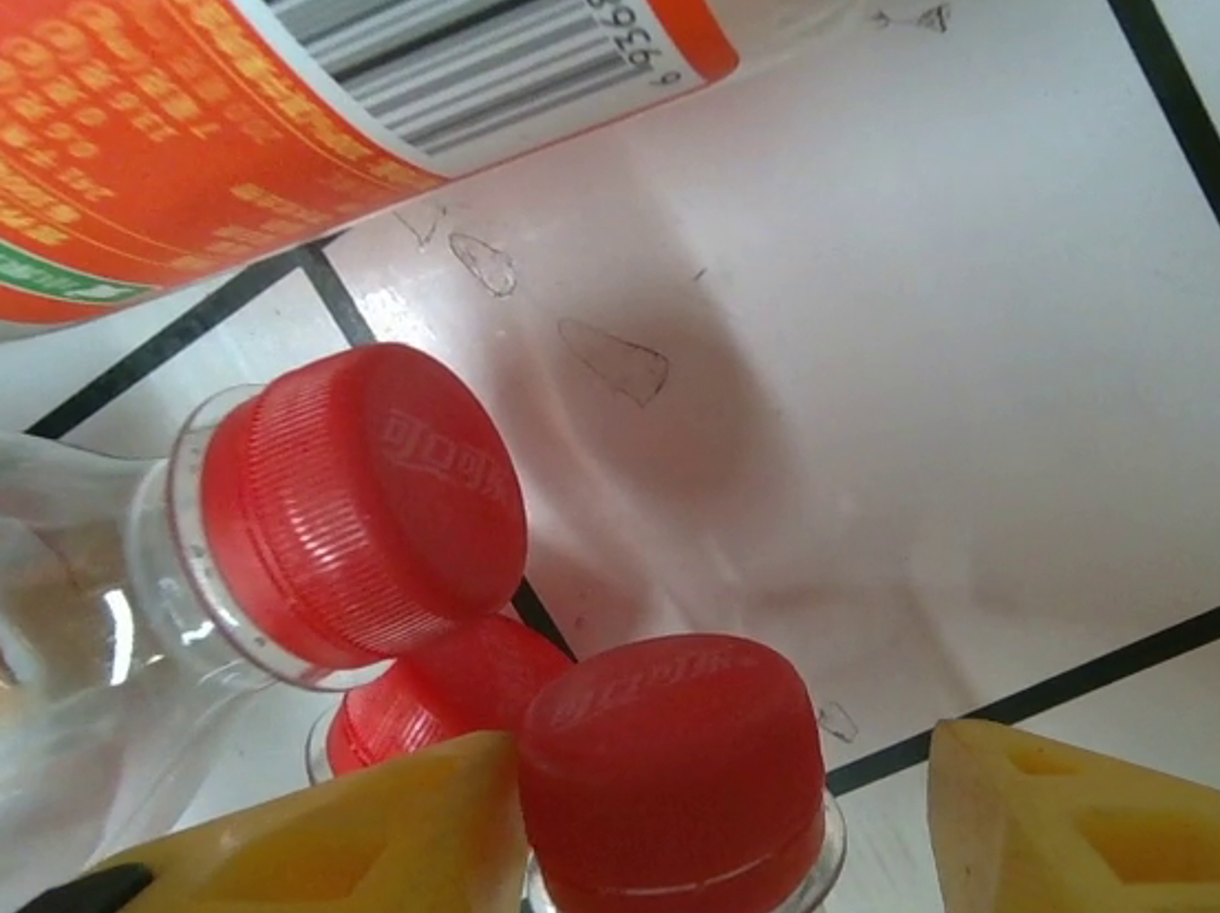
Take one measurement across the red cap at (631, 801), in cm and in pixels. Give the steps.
True size ≈ 2.9 cm
Edges: (525, 823), (823, 763)
Apparent size = √((823 - 525)² + (823 - 763)²) = 304 px
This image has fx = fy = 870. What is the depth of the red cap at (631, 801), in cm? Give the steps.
Distance = focal length · true size / apparent size = 870 · 2.9 / 304 = 8.3 cm
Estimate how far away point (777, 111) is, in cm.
10.2
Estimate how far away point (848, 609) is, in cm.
11.5
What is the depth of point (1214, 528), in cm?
10.4
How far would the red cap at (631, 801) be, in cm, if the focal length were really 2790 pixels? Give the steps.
Distance = focal length · true size / apparent size = 2790 · 2.9 / 304 = 26.6 cm
